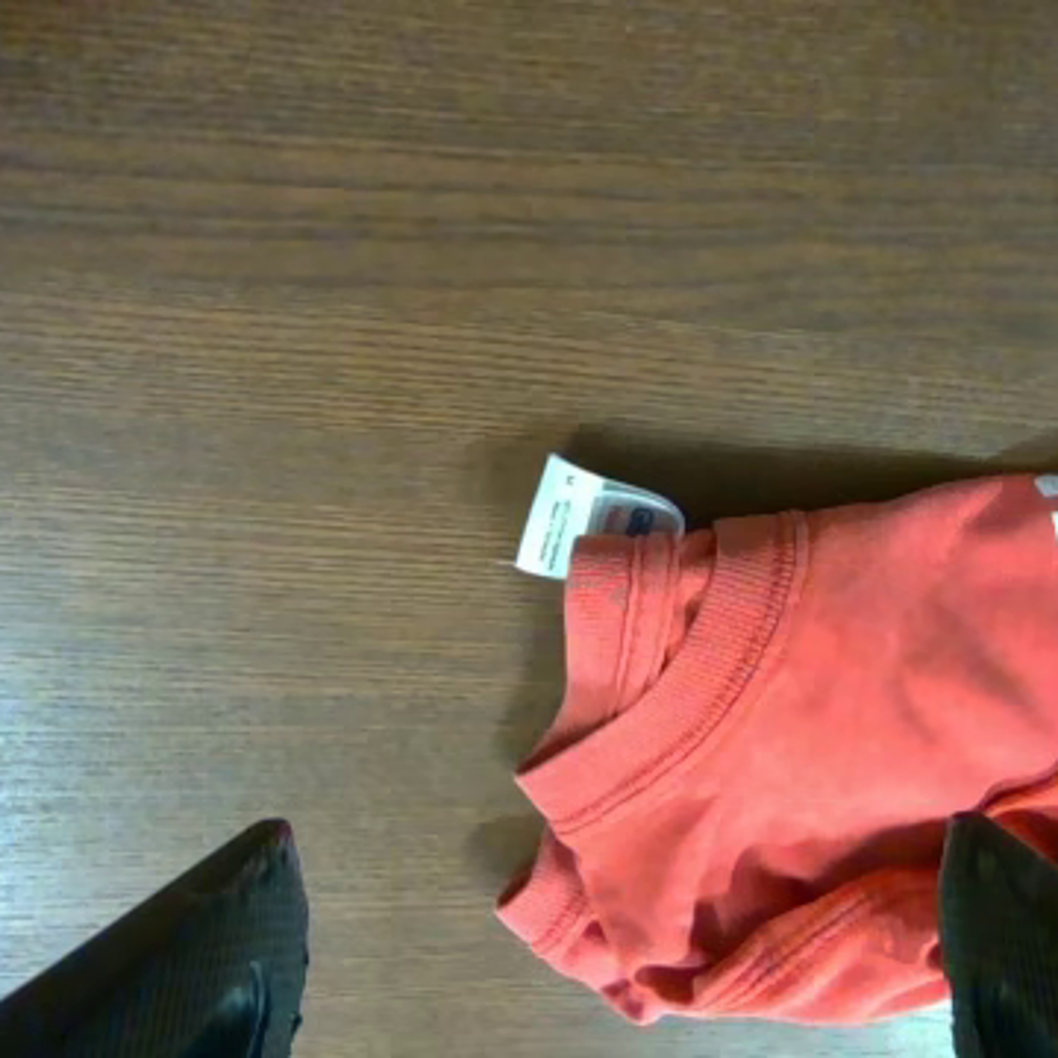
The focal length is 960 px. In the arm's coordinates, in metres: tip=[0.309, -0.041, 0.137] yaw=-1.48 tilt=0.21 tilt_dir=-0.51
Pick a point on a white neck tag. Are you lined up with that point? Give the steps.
White neck tag: pixel (589, 504)
Going straight down, the gripper lands at: (554, 509)
Gap right in the picture ≈ 0.008 m
Gap up in the picture ≈ 0.001 m
Picture right, in the arm's axes = (cos(yaw), sin(yaw)) = (cos(-1.48), sin(-1.48)) = (0.091, -0.996)
Picture up, in the arm's axes = (-sin(yaw), cos(yaw)) = (0.996, 0.091)
Move = gap right * picture right + gap up * picture up = 0.008 * (0.091, -0.996) + 0.001 * (0.996, 0.091) = (0.002, -0.008) m
Target = tip + move = (0.309, -0.041) + (0.002, -0.008) = (0.311, -0.049) m
Distance to move = sqrt(0.002^2 + (-0.008)^2) = 0.008 m
Lined up (within 0.02 m)? 0.008 < 0.02, so yes
